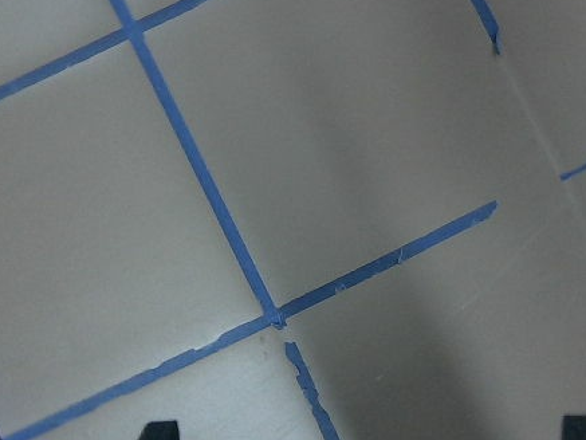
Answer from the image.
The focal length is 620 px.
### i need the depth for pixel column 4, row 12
around 18.4 in

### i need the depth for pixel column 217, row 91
around 18.3 in

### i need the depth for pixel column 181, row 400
around 18.1 in

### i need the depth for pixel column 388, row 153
around 18.1 in

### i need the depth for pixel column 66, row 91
around 18.4 in

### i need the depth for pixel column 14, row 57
around 18.4 in

